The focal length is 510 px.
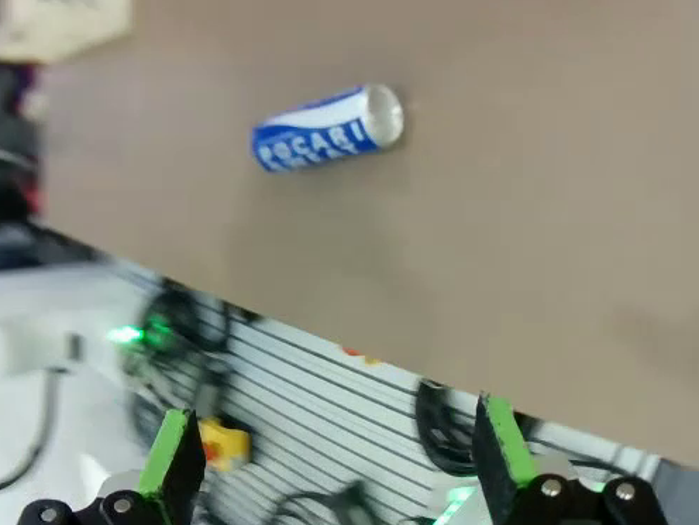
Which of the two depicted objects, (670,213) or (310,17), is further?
(310,17)

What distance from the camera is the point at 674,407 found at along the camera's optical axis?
0.305 meters

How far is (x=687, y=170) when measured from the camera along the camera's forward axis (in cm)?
28.3

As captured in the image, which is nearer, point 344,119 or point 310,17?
point 344,119

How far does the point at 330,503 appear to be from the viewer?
0.666 meters

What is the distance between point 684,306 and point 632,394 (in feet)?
0.243

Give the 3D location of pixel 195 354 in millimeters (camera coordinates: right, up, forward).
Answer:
(-257, -156, 823)

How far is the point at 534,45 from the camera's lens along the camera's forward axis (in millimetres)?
335

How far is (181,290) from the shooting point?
85.5 cm

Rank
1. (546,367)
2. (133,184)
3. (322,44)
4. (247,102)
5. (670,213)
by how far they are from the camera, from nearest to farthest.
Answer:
1. (670,213)
2. (546,367)
3. (322,44)
4. (247,102)
5. (133,184)

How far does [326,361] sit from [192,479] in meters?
0.571

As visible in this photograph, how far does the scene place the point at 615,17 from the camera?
0.294m

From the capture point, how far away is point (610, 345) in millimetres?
332

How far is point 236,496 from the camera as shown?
853 millimetres

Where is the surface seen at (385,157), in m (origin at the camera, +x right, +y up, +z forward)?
(0.031, 0.089, 0.429)

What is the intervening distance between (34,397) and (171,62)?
1.223m

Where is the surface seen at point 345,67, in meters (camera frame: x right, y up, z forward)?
(-0.002, 0.177, 0.442)

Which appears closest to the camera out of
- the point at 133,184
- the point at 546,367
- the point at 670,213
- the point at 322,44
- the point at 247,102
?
the point at 670,213

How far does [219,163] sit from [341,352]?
0.288 m

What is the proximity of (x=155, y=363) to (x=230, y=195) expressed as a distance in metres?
0.441

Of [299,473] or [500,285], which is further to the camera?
[299,473]

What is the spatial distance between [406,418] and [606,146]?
0.419 m

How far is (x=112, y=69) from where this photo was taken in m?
0.711
